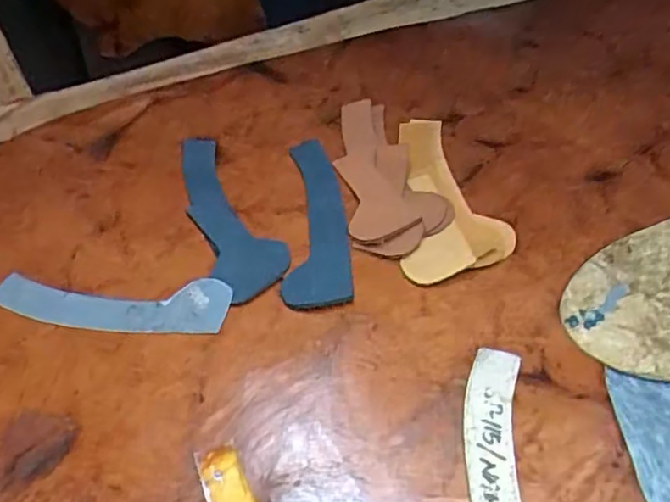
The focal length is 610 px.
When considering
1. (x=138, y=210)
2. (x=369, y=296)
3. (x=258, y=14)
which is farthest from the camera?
(x=258, y=14)

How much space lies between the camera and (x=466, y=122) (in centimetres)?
64.3

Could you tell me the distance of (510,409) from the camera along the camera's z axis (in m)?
0.420

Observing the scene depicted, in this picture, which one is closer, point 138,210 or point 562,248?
point 562,248

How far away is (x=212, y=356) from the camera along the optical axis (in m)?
0.458

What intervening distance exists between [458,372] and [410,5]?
558 mm

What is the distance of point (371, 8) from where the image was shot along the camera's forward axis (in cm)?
83.0

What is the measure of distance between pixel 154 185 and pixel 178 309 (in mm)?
162

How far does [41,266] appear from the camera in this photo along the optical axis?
1.760ft

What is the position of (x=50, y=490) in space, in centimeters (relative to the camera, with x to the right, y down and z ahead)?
(-18.5, 15.6, 39.8)

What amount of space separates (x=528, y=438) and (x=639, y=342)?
4.68 inches

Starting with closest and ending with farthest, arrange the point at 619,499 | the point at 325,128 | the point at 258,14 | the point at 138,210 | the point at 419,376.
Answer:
the point at 619,499 < the point at 419,376 < the point at 138,210 < the point at 325,128 < the point at 258,14

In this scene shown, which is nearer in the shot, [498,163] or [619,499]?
[619,499]

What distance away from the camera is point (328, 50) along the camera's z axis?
0.760m

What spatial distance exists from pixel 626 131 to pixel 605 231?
0.135m

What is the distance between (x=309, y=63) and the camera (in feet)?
2.451

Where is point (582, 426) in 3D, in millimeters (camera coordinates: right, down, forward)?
(166, 118, 411)

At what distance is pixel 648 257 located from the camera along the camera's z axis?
49.4 centimetres

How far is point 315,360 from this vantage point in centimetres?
45.7

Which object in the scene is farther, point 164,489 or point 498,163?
point 498,163

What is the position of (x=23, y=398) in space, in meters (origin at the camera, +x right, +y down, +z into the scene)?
(-0.226, 0.107, 0.443)

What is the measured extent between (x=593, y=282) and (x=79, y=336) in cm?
41.1

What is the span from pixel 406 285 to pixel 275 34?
433mm
